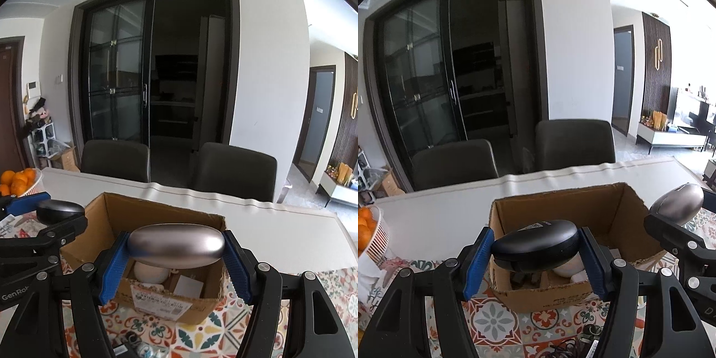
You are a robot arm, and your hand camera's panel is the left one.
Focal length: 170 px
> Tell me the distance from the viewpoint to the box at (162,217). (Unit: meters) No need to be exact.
Looks like 0.29 meters.
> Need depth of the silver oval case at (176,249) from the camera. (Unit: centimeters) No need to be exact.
Around 9 centimeters.
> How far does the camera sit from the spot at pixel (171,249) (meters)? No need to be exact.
Approximately 0.09 meters.
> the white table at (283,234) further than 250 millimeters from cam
Yep.
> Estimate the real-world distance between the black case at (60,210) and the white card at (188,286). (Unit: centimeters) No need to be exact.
About 25 centimeters.
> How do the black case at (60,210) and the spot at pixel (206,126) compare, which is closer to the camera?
Should be the black case at (60,210).
